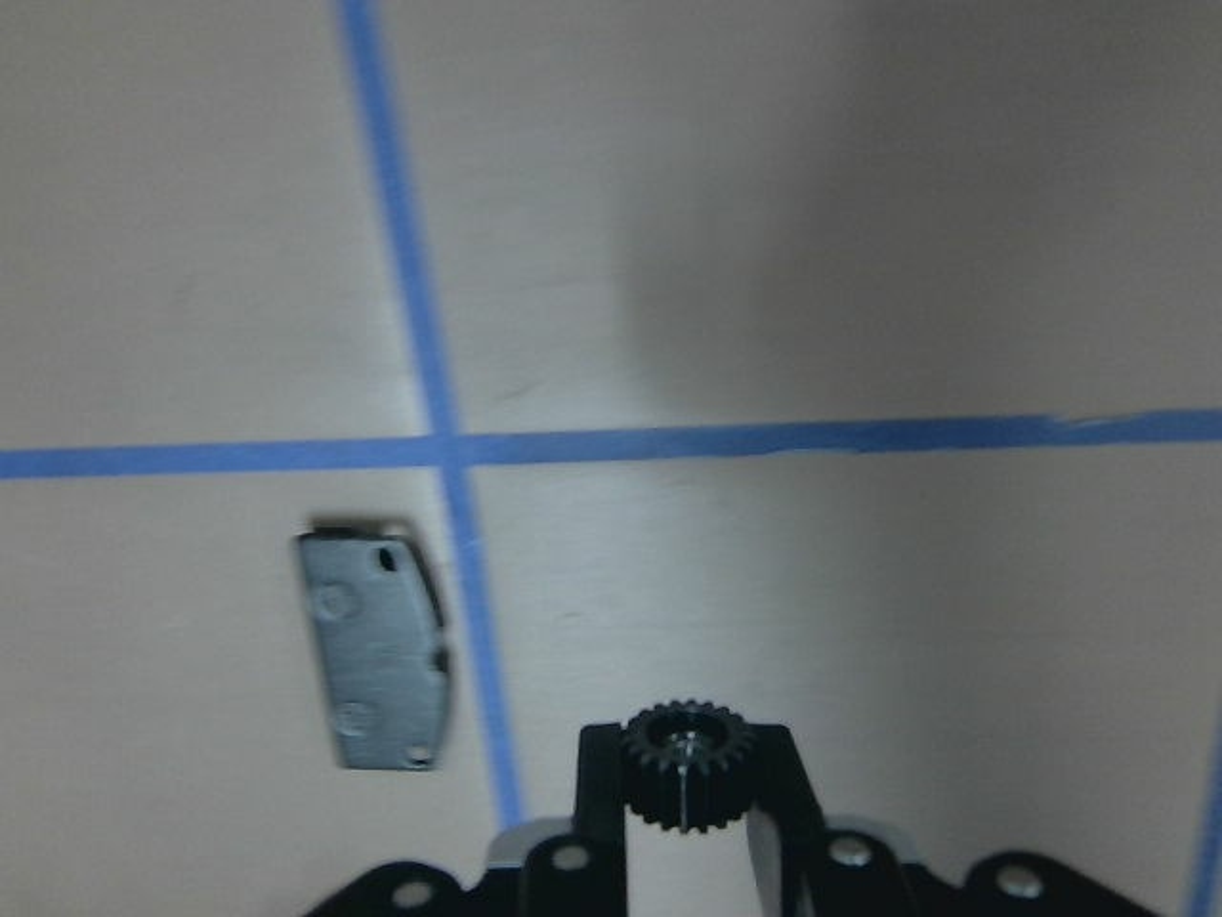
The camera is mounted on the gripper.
* **the small black bearing gear - width:** 2.1 centimeters
* **estimated depth of the small black bearing gear:** 15.2 centimeters
